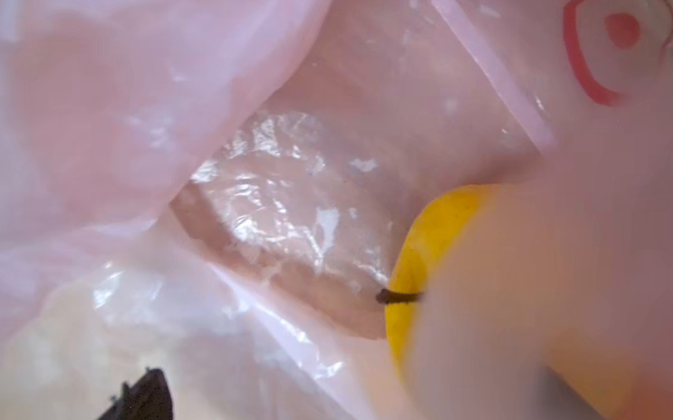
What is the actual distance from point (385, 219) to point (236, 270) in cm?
6.9

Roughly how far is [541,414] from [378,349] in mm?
97

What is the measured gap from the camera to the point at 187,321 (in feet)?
0.61

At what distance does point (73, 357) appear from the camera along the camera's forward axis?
0.19m

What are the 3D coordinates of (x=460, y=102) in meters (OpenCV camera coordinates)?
(0.055, -0.046, 0.175)

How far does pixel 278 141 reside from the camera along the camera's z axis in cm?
17.8

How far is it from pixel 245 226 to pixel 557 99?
149 millimetres

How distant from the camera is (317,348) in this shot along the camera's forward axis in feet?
0.61

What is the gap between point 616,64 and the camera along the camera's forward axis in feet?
0.56

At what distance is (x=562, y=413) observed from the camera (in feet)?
0.27

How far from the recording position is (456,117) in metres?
0.18

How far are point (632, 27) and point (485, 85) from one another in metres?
0.07

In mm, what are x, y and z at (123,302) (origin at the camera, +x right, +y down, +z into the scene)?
(-92, 36, 186)

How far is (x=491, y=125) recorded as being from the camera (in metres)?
0.18

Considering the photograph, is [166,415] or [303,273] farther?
[303,273]

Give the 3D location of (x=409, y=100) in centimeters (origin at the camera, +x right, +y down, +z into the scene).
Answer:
(3.3, -4.7, 17.6)

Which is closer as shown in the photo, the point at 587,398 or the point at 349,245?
the point at 587,398

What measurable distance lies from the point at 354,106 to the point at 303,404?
124 millimetres

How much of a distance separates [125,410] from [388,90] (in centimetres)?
14.0

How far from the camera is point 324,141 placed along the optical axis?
0.584 ft
